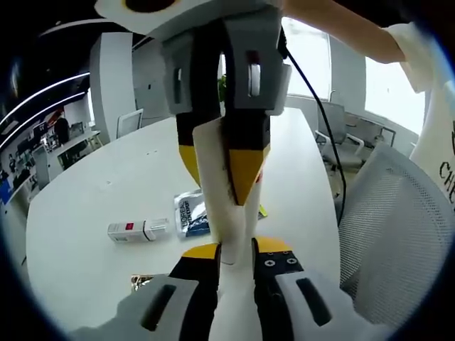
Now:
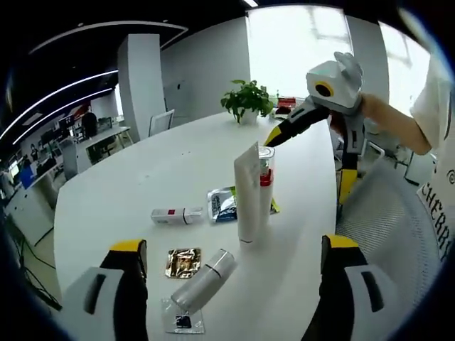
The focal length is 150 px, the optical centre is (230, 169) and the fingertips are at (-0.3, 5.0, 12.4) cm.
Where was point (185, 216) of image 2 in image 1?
[145, 231]
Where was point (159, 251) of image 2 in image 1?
[120, 280]
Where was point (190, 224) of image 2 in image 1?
[154, 240]
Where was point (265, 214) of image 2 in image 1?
[252, 220]
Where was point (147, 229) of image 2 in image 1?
[106, 249]
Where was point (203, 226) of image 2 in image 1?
[171, 242]
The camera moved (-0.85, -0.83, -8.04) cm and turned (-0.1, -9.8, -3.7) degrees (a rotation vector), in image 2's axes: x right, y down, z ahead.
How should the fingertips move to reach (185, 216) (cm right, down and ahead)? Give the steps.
Same point in image 1: (145, 231)
Lens distortion: too large to triangulate
Depth by eye ≈ 29.6 cm
Right of the camera ≈ -9.6 cm
Down from the camera ≈ 9.8 cm
Offset = (right, down, depth) − fingertips = (-9.6, 9.8, 29.6) − (-0.3, 5.0, 12.4) = (-9.3, 4.8, 17.2) cm
If I closed now, would that point be between the fingertips? no
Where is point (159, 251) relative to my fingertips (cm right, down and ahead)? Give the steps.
Same point in image 1: (120, 280)
Lens distortion: too large to triangulate
Depth by eye ≈ 24.1 cm
Right of the camera ≈ -14.1 cm
Down from the camera ≈ 16.2 cm
Offset = (right, down, depth) − fingertips = (-14.1, 16.2, 24.1) − (-0.3, 5.0, 12.4) = (-13.8, 11.2, 11.7) cm
If I closed now, would that point be between the fingertips? no
